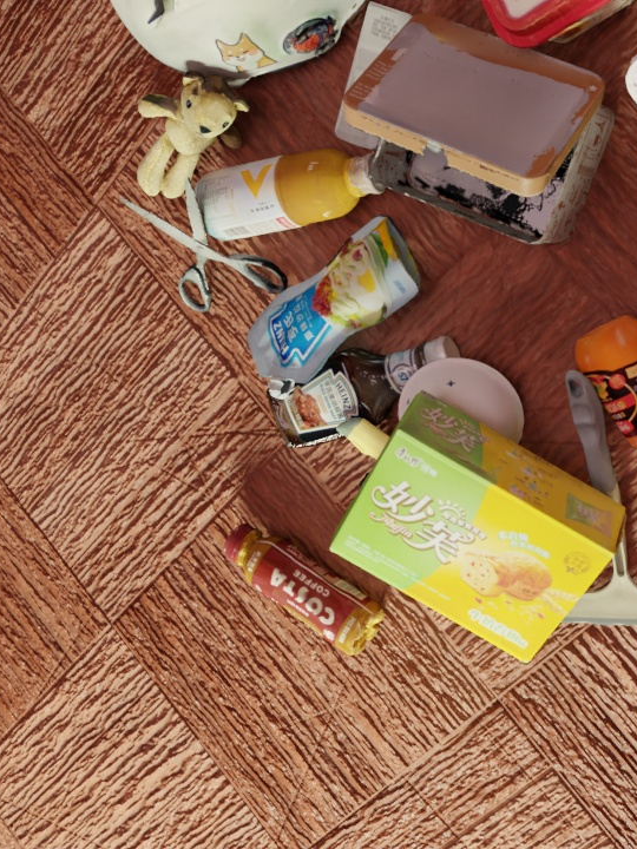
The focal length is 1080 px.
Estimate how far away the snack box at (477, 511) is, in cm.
93.4
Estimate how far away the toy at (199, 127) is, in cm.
104.0
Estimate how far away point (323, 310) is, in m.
1.004
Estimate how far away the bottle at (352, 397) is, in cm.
103.5
